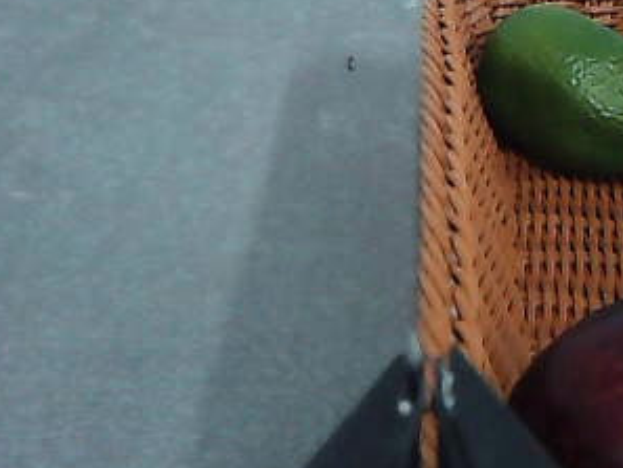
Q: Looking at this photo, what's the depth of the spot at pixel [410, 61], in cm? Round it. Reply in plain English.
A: The distance from the camera to the spot at pixel [410, 61] is 47 centimetres.
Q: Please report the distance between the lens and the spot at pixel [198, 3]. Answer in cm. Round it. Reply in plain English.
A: The spot at pixel [198, 3] sits 52 centimetres from the camera.
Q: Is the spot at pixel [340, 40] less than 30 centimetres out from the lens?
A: no
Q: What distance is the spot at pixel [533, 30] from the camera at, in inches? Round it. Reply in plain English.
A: The estimated depth of the spot at pixel [533, 30] from the camera is 14 inches.
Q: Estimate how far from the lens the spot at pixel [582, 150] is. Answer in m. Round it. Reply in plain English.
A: The camera is separated from the spot at pixel [582, 150] by 0.34 metres.
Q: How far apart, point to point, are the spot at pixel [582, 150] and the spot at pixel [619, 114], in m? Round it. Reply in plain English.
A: The spot at pixel [582, 150] and the spot at pixel [619, 114] sit about 0.02 metres from each other.
